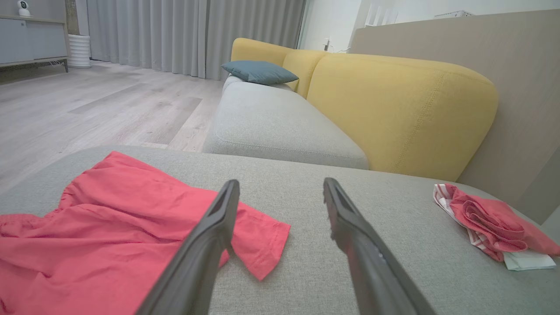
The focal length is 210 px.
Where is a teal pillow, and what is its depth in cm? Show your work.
Position in the image: (261, 72)
Endpoints: (221, 66), (298, 77)
Span in the image = sqrt((298 - 221)**2 + (77 - 66)**2) = 78 px
True span ~ 64.0 cm
Depth = focal length * true span / span in the image = 210 * 64.0 / 78 = 172.3 cm
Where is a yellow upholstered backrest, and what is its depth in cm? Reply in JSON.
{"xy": [413, 106], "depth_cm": 64.3}
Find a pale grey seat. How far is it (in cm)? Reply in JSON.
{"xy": [467, 283], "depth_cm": 26.3}
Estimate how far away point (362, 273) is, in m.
0.064
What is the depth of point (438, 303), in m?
0.233
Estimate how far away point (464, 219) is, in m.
0.349
